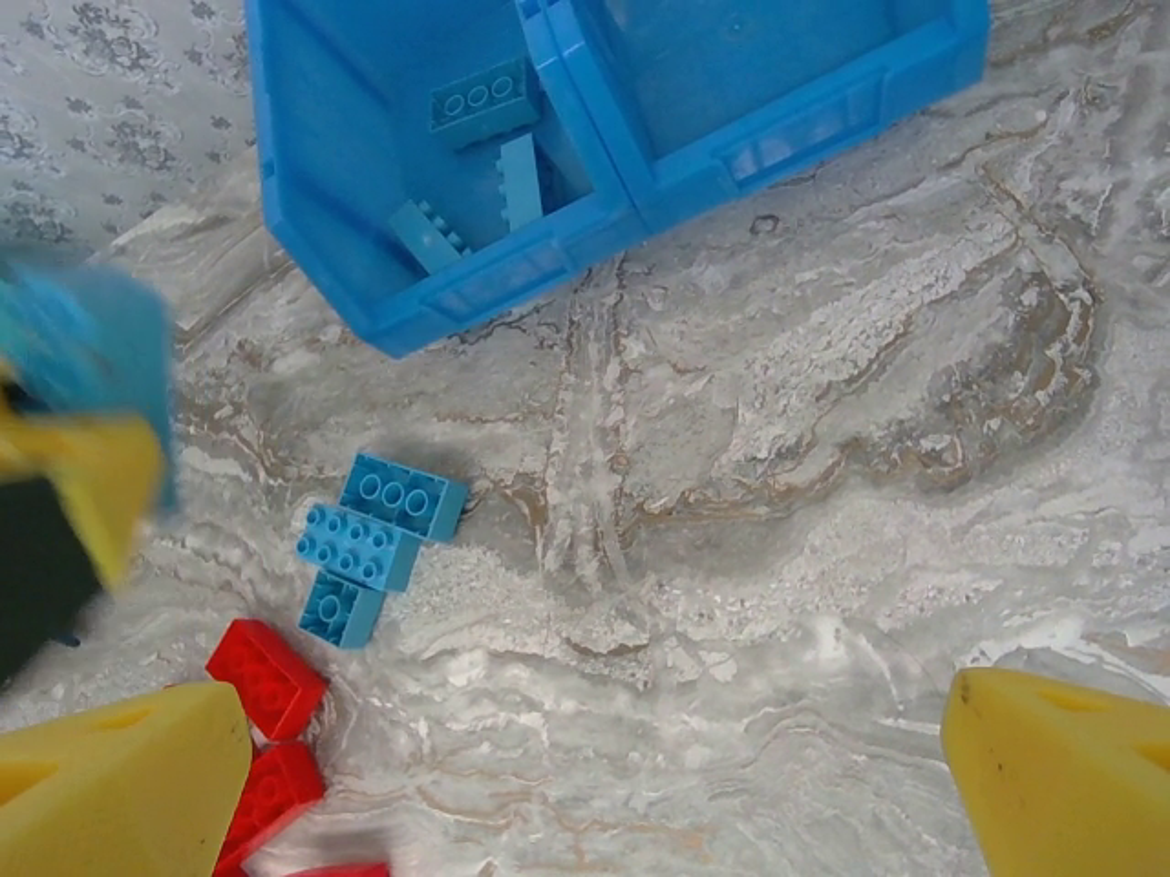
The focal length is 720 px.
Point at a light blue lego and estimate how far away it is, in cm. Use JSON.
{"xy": [342, 611], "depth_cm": 36.2}
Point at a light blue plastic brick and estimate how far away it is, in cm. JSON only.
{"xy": [359, 549], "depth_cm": 36.9}
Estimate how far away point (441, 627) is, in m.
0.36
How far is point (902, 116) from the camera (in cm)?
30.7
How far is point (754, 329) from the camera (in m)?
0.34
